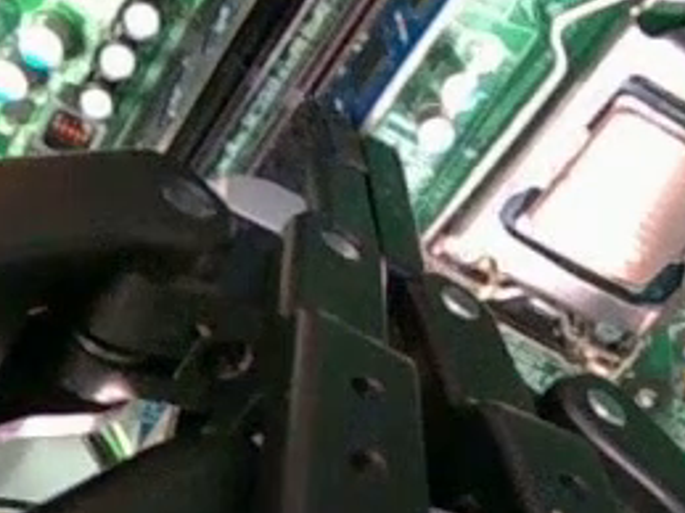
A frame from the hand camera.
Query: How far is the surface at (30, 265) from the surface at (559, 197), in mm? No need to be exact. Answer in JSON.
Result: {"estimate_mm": 124}
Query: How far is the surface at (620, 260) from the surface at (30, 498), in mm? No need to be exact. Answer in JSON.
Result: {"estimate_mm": 157}
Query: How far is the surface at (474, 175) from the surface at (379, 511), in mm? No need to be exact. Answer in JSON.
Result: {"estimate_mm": 123}
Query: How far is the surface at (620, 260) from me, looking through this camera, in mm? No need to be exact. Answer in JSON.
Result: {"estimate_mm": 206}
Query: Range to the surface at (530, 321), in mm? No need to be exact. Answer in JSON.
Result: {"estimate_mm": 217}
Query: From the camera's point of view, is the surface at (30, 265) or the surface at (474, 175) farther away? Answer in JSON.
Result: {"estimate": "surface at (474, 175)"}
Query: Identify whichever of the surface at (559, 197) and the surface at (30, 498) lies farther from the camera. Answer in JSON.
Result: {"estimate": "surface at (30, 498)"}
